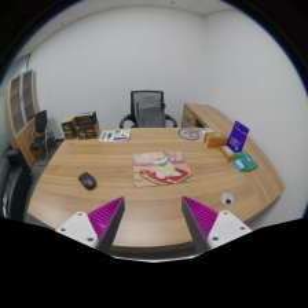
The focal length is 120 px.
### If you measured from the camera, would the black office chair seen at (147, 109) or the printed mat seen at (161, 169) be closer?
The printed mat.

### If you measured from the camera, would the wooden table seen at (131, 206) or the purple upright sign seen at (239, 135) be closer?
The wooden table.

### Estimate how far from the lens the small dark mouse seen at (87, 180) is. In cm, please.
43 cm.

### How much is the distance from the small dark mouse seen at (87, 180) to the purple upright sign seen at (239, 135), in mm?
876 mm.

